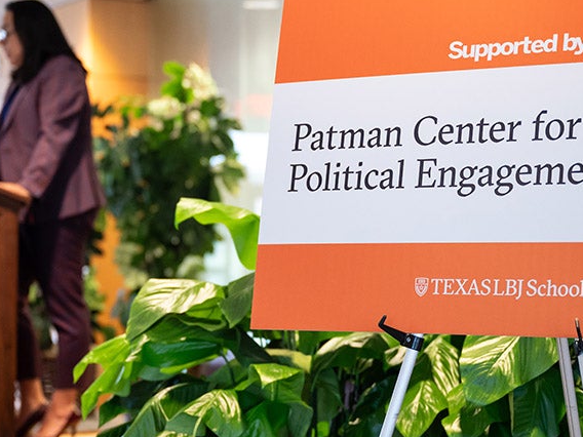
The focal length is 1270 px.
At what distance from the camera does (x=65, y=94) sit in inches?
166

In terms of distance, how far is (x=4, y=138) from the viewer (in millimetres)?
4366

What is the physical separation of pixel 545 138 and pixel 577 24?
0.20 m

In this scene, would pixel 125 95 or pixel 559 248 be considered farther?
pixel 125 95

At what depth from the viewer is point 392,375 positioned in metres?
2.70

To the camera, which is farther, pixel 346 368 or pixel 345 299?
pixel 346 368

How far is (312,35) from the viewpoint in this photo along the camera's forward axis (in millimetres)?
2309

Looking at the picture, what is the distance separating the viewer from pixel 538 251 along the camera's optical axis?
2.02 meters

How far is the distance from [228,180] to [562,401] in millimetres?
4966

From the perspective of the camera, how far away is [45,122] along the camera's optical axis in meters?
4.19

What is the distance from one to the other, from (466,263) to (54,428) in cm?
247

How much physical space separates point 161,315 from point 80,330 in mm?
1610

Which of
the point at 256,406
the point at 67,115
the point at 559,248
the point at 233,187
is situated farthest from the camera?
the point at 233,187

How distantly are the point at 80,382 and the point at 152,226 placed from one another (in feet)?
9.08

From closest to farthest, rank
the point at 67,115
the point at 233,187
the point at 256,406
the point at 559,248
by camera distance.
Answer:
the point at 559,248 < the point at 256,406 < the point at 67,115 < the point at 233,187

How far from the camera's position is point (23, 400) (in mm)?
4351

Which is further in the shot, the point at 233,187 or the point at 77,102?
the point at 233,187

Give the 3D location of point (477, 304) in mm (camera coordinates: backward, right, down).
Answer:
(-2052, 302, 139)

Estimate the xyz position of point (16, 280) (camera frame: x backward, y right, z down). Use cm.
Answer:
(-409, -88, 20)

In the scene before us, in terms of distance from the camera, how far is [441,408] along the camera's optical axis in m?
2.42

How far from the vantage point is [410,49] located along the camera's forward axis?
221 cm

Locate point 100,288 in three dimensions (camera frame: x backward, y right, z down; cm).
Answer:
(-847, -128, 47)

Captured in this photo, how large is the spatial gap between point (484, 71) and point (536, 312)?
420mm
